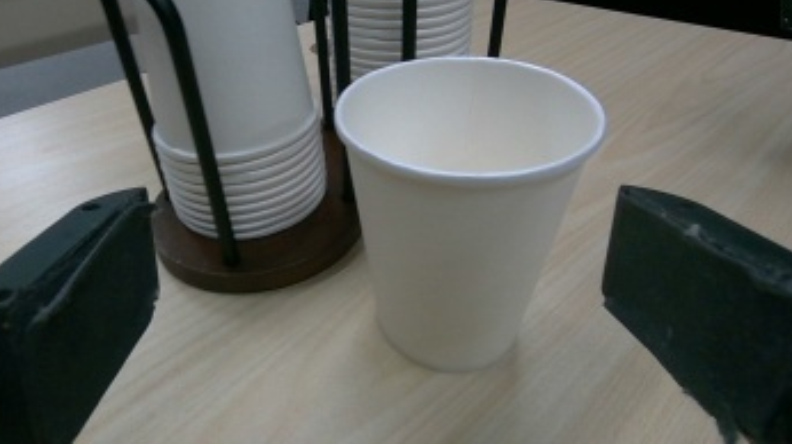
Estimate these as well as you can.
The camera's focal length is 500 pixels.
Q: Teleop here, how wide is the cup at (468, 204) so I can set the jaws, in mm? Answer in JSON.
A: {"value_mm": 61}
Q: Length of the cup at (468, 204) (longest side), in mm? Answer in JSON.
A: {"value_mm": 96}
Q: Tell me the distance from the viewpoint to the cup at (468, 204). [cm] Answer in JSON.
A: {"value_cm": 12.2}
